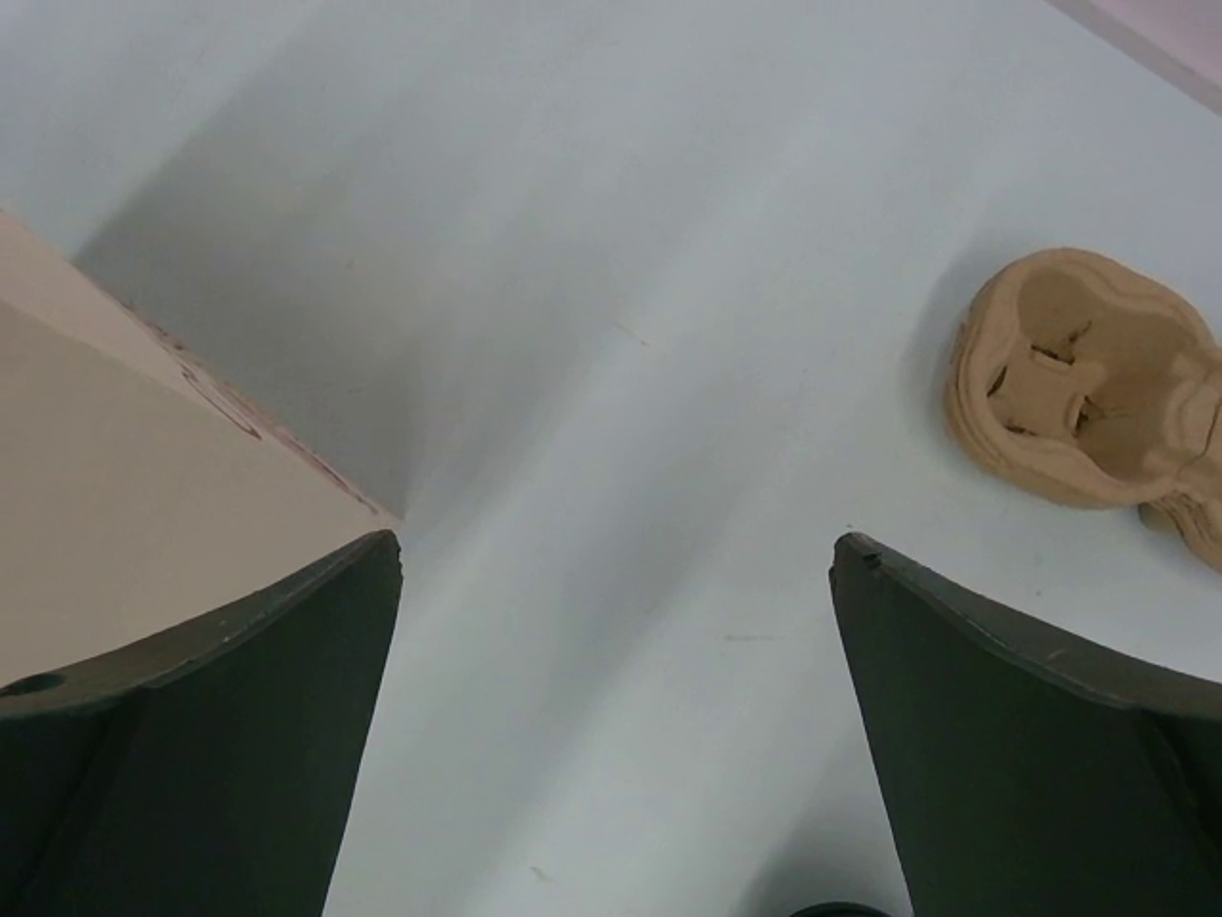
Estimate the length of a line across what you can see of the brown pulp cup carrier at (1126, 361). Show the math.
Actual size ≈ 10.7 cm
Edges: (1068, 505), (1158, 284)
Size in the image = √((1158 − 1068)² + (505 − 284)²) = 239 px
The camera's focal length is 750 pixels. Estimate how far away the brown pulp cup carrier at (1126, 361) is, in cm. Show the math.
Distance from the camera = focal length × actual size ÷ size in the image = 750 × 10.7 ÷ 239 = 33.6 cm
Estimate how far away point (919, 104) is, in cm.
40.5
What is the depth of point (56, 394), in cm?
12.1
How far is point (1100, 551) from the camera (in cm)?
36.6
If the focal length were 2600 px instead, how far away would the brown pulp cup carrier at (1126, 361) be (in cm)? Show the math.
Distance from the camera = focal length × actual size ÷ size in the image = 2600 × 10.7 ÷ 239 = 116.4 cm
